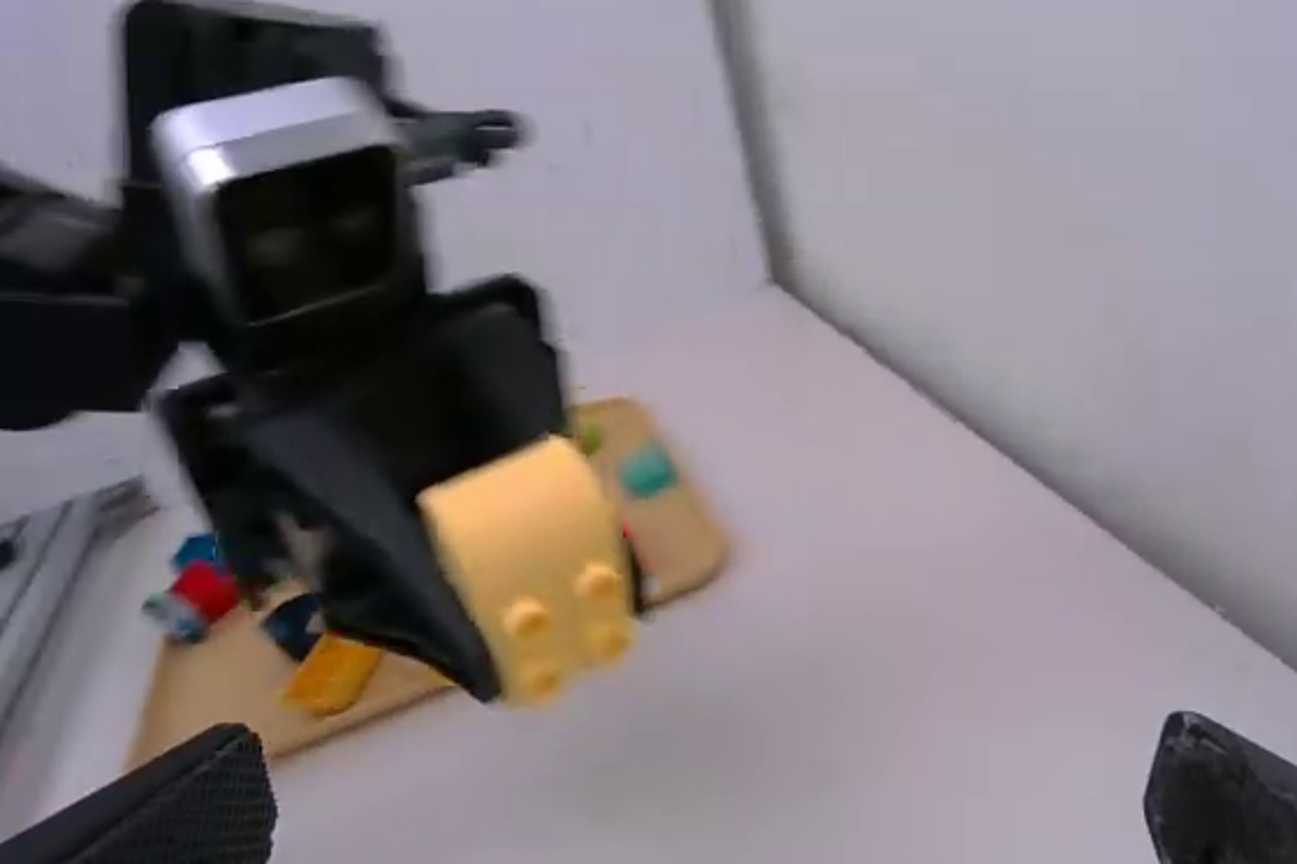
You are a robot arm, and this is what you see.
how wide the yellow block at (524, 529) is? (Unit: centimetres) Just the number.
3.4
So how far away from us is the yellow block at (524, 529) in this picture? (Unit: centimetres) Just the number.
17.6
